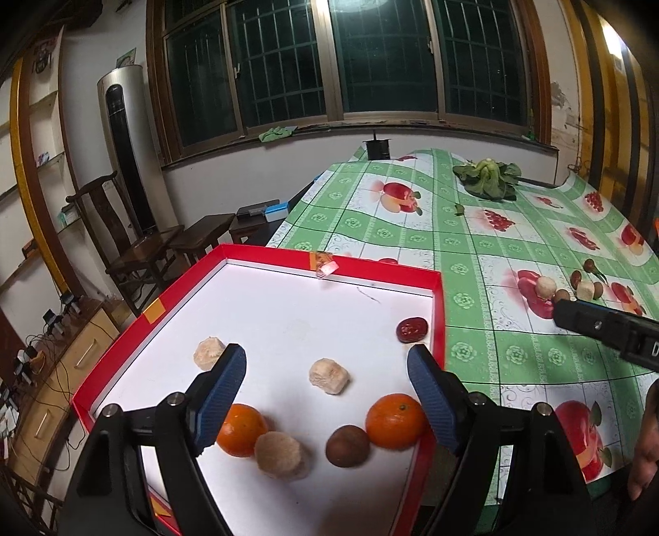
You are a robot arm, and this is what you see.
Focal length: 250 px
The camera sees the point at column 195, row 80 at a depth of one hundred twenty-five centimetres.
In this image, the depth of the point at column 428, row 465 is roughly ten centimetres.
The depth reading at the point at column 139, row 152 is one hundred fifteen centimetres.
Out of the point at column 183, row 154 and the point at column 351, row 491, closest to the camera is the point at column 351, row 491.
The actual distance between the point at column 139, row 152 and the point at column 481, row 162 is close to one hundred eighty centimetres.
